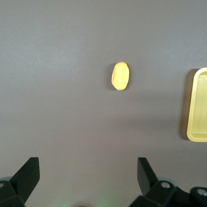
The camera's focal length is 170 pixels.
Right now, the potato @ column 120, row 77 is 16.2 in from the gripper tips.
